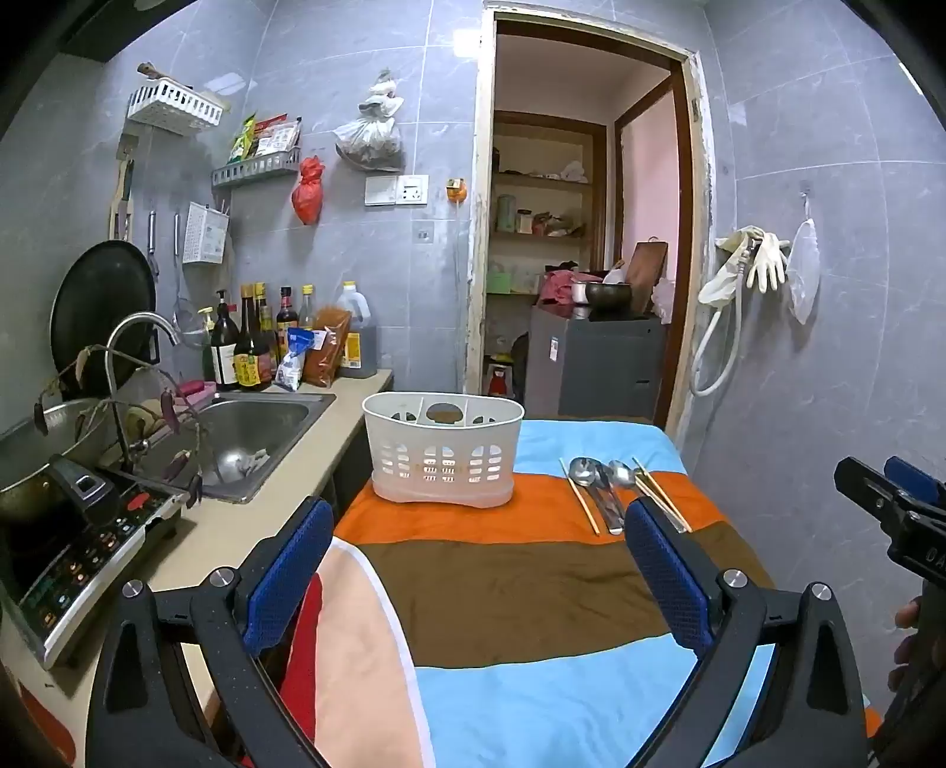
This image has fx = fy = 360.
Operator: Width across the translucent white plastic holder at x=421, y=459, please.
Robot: 7.0 inches
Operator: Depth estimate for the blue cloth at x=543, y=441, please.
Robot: 24.0 inches
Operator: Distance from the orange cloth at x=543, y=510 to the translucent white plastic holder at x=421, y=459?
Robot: 6.8 inches
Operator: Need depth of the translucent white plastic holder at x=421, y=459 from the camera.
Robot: 16.5 inches
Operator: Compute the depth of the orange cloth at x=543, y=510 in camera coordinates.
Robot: 17.9 inches
